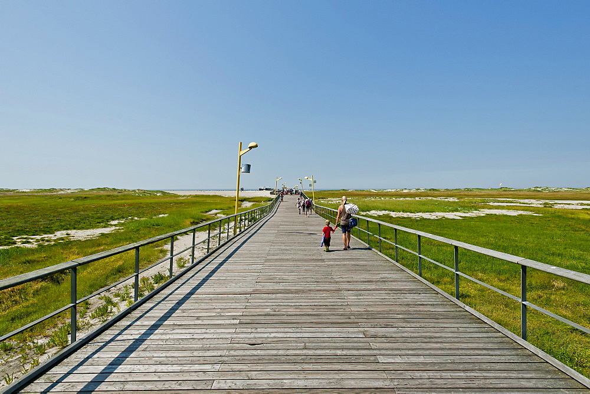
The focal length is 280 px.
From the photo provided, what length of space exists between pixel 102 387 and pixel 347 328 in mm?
2879

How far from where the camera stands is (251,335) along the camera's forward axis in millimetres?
3744

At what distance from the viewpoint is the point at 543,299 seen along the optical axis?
24.7ft

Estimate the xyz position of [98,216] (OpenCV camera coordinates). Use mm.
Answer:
(-22707, 2247, 32531)

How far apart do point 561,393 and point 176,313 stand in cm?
478

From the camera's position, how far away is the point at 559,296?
25.6 ft

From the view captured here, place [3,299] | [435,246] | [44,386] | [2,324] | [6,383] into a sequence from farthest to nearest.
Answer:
1. [435,246]
2. [3,299]
3. [2,324]
4. [6,383]
5. [44,386]

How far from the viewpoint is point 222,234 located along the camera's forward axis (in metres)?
17.9

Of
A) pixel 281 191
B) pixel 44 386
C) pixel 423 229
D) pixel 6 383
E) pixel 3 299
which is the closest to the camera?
pixel 44 386

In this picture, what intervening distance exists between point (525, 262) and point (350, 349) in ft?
7.60

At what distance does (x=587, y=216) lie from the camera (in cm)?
3022

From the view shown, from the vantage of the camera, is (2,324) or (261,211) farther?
(261,211)

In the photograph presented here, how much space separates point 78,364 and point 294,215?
23.2m

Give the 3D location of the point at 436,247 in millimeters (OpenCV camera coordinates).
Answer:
(7170, 2575, 14305)

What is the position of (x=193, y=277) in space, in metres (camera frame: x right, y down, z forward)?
(-2.34, 1.87, 6.52)

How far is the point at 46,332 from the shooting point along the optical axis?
5820mm

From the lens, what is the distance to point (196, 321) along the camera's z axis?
13.8 feet

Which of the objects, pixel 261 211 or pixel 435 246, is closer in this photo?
pixel 435 246

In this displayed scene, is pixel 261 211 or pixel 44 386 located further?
pixel 261 211

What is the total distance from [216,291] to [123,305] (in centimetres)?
305

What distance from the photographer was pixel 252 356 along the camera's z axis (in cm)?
326

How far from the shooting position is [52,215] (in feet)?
109

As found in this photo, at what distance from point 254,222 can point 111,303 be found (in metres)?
12.5
